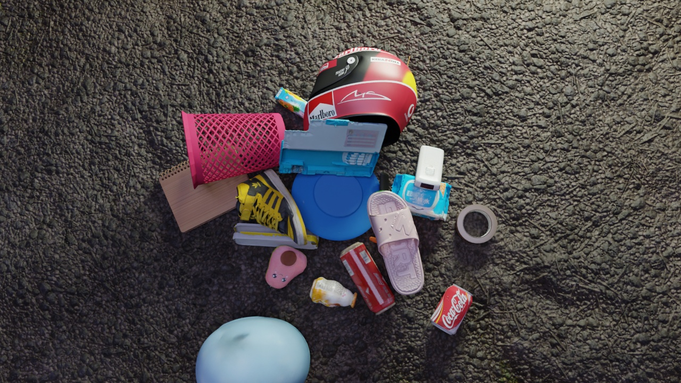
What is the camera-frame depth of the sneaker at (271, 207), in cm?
114.8
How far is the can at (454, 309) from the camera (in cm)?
113.3
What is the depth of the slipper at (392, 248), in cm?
107.1
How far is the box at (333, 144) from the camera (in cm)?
111.1
